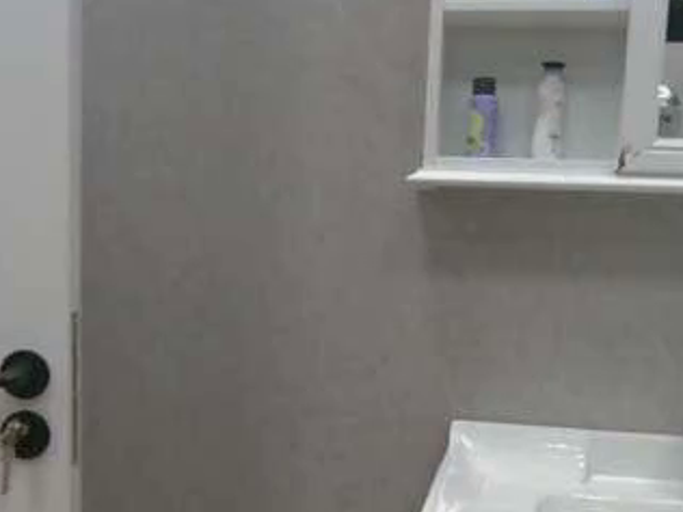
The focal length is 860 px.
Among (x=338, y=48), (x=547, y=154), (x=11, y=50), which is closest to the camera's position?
(x=11, y=50)

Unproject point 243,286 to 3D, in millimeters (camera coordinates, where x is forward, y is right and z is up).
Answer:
(1406, -161, -52)

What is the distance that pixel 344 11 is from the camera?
4.487ft

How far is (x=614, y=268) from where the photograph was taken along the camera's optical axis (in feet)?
4.21

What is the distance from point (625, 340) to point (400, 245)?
37.7 centimetres

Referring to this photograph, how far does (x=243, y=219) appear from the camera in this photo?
4.608 ft

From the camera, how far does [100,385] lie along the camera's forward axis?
4.772ft

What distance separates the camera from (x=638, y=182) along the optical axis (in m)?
1.17

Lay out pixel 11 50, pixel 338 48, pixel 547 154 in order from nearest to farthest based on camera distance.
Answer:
pixel 11 50
pixel 547 154
pixel 338 48

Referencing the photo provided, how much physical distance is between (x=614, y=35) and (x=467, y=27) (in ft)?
0.71

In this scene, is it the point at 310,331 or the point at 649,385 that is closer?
the point at 649,385

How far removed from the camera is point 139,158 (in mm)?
1440

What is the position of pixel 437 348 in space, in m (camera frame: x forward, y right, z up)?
(1.340, 0.154, -0.149)

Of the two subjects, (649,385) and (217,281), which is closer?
(649,385)

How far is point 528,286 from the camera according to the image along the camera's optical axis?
1.31m

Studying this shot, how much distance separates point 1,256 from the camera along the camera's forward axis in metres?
0.89

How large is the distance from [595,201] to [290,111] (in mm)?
495

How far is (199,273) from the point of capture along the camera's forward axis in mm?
1420

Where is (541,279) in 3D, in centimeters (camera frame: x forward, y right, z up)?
(130.5, 30.9, -3.8)

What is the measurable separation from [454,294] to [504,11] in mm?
419

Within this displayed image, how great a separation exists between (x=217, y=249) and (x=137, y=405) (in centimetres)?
30.6

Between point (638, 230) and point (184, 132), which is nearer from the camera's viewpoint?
point (638, 230)

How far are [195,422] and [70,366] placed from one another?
1.916ft
